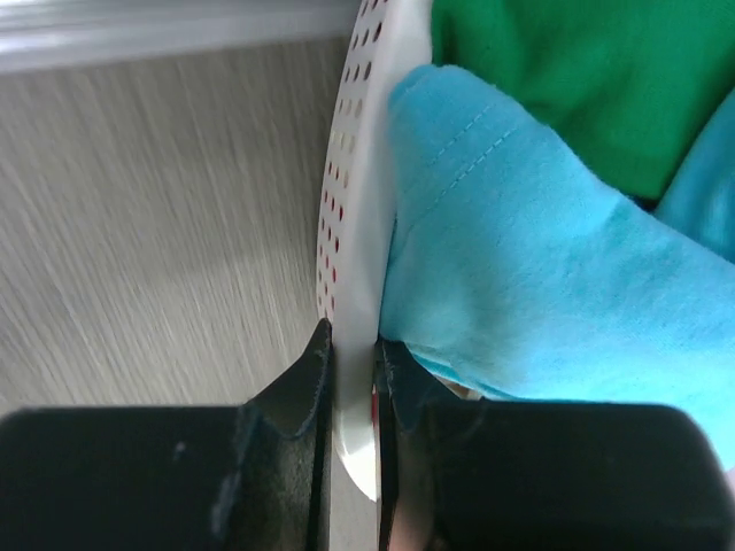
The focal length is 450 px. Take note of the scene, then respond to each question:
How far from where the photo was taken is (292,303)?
220mm

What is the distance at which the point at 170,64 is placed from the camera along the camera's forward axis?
0.16 meters

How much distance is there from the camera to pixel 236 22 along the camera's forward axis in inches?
6.27

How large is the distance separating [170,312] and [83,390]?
5.0 centimetres

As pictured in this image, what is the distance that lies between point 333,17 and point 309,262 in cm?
10.3

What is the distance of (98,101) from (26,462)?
0.15m

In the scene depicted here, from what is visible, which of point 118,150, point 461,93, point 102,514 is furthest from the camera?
point 118,150

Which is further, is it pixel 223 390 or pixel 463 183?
pixel 223 390

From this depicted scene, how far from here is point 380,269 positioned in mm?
118

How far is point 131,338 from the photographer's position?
192 millimetres

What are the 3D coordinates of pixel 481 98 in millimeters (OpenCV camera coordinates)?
(28, -44, 111)

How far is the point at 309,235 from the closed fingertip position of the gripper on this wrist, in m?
0.07

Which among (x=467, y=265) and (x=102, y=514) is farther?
(x=467, y=265)

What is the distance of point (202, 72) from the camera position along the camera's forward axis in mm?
161

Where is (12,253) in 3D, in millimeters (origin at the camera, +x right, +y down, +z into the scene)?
(-127, -9, 159)

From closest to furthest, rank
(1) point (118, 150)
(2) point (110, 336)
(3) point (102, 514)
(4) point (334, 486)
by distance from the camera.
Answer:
(3) point (102, 514) → (1) point (118, 150) → (2) point (110, 336) → (4) point (334, 486)

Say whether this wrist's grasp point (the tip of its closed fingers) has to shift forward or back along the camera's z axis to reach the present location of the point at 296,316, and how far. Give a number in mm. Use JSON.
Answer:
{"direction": "forward", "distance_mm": 75}

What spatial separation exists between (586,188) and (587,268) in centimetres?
2.0

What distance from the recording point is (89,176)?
15.9 cm

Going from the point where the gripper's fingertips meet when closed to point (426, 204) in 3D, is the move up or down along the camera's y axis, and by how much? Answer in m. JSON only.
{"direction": "up", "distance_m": 0.036}

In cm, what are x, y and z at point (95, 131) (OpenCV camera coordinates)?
(-9.4, -5.1, 15.4)

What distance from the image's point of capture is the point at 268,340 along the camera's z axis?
8.79 inches

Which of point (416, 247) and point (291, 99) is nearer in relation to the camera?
point (416, 247)

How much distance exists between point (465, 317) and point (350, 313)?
3.0cm

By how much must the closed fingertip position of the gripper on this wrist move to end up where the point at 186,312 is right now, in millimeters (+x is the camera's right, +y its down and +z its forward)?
(-77, -3, 49)

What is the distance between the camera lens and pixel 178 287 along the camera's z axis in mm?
191
